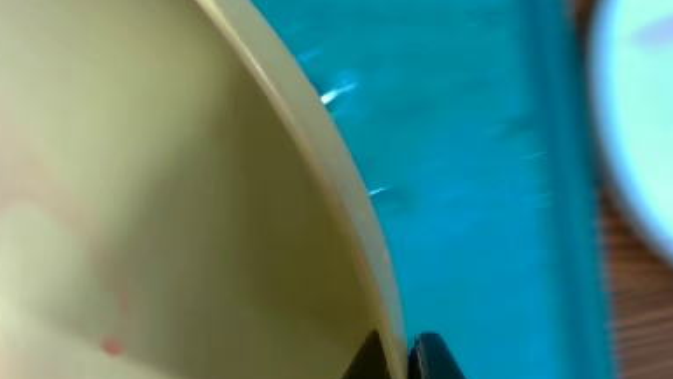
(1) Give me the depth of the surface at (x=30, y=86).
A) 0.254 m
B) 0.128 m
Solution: B) 0.128 m
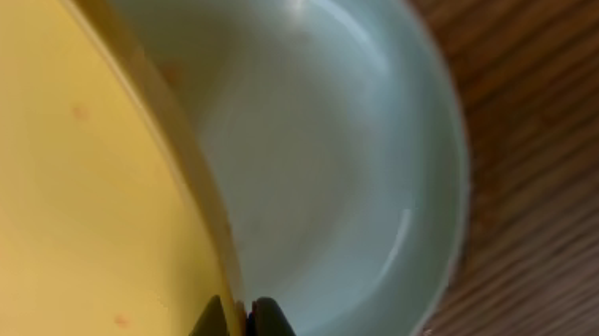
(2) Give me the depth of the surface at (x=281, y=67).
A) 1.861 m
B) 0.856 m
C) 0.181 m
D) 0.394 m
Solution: C) 0.181 m
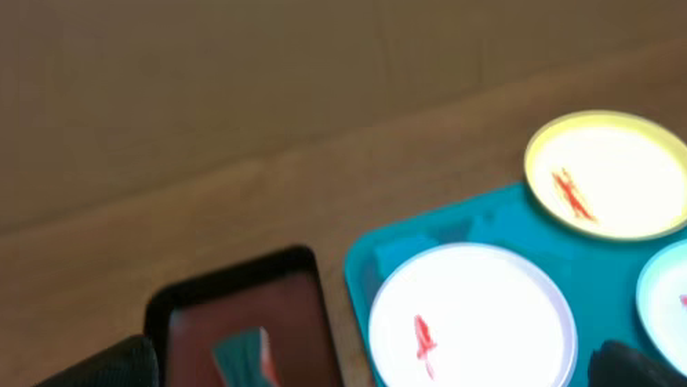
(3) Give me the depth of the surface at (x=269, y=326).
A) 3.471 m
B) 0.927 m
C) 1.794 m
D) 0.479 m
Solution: D) 0.479 m
